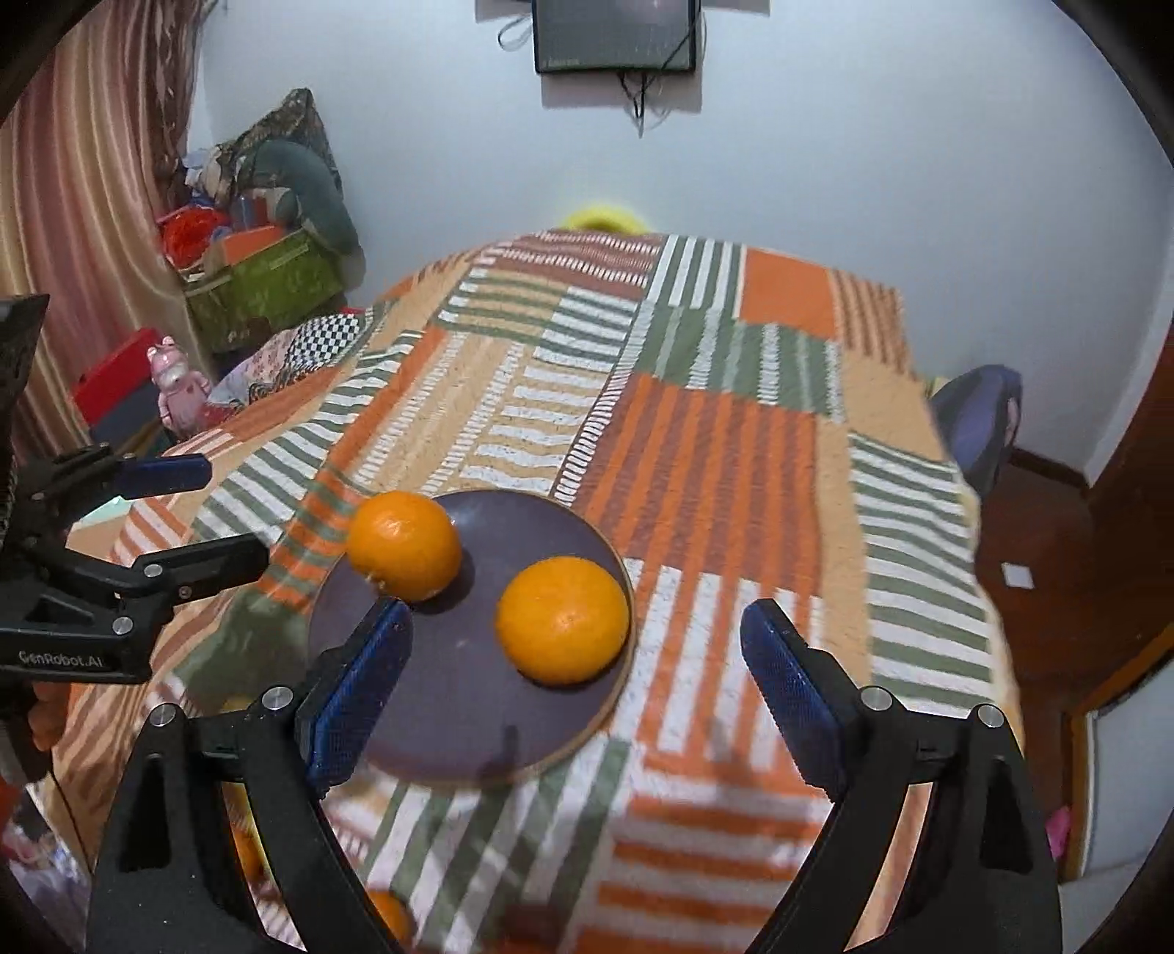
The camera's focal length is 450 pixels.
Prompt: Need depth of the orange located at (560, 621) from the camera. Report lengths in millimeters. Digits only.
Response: 201

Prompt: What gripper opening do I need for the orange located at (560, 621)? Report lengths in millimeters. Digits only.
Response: 64

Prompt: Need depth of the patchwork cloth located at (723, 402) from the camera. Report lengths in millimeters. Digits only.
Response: 367

